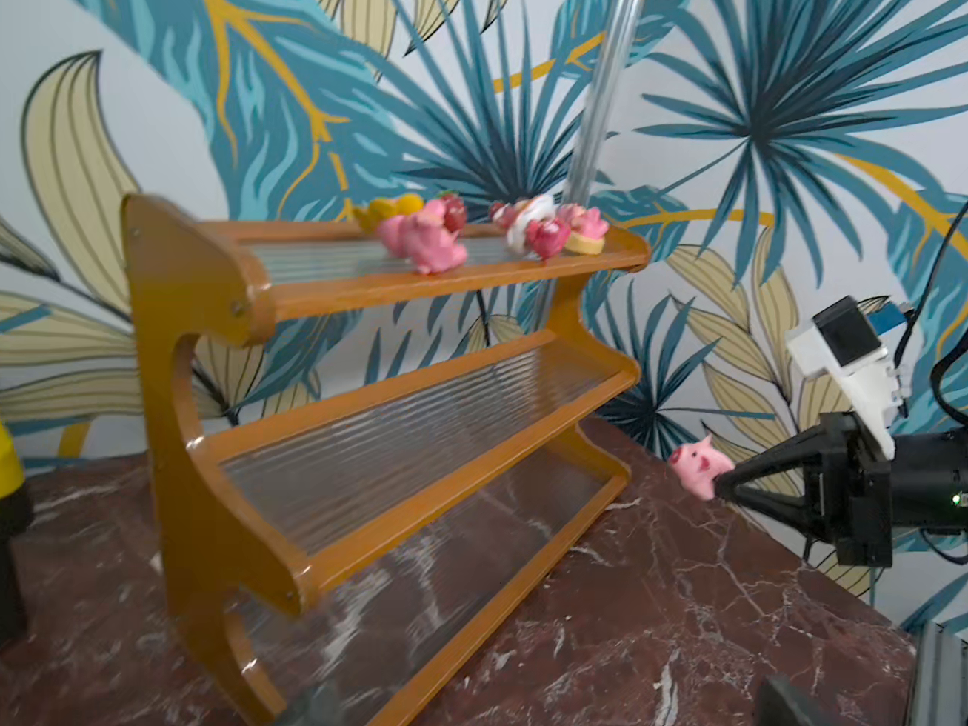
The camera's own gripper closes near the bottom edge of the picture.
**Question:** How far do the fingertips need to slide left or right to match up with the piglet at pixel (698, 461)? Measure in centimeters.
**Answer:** 11cm right

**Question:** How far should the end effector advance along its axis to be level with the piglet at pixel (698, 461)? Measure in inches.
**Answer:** 10in

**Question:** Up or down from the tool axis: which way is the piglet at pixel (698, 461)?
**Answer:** down

